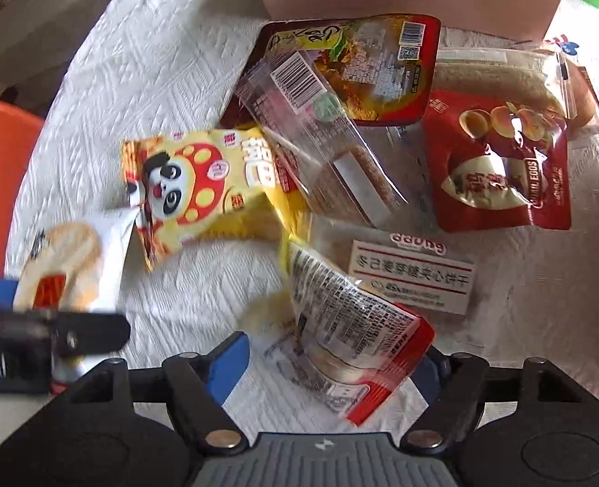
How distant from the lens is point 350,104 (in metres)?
0.17

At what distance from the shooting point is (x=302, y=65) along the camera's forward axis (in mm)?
160

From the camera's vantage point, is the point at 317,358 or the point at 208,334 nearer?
the point at 317,358

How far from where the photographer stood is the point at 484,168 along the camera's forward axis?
13.4 centimetres

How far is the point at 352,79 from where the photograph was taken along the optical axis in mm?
167

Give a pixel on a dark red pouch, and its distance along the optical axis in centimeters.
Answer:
(365, 68), 16.7 centimeters

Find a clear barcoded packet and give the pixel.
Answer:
[320,131]

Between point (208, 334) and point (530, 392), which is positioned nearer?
point (530, 392)

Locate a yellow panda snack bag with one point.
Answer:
(201,187)

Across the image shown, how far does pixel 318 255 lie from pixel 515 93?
132mm

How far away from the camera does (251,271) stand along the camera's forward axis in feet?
0.60

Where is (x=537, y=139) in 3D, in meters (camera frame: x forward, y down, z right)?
(0.129, -0.052, 0.113)

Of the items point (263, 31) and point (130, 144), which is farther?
point (263, 31)

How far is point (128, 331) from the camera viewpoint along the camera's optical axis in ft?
0.45

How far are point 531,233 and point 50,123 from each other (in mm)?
418

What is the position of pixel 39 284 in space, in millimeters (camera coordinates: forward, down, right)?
(138, 19, -136)

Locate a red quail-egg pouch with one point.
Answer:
(498, 163)

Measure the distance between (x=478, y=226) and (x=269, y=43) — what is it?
0.18m

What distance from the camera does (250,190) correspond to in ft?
0.53

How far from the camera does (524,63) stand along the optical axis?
133mm

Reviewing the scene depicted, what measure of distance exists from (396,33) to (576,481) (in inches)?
8.41
